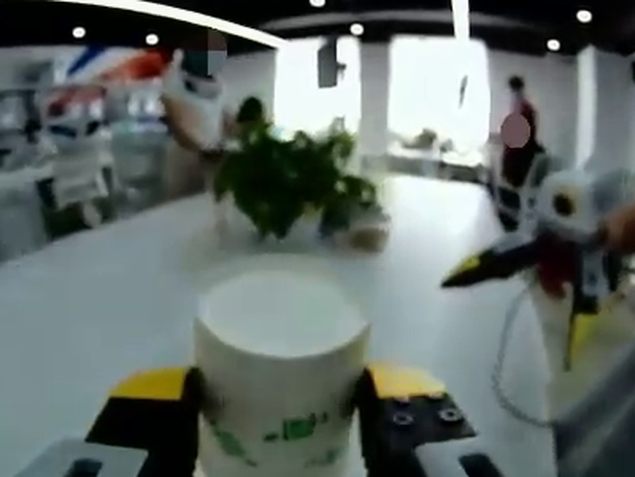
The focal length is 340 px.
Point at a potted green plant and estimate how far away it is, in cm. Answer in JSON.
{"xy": [283, 182], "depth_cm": 70.9}
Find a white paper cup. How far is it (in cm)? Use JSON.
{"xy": [283, 334], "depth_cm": 8.6}
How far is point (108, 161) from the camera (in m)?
2.673
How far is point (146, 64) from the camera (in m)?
5.149
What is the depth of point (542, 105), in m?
3.571
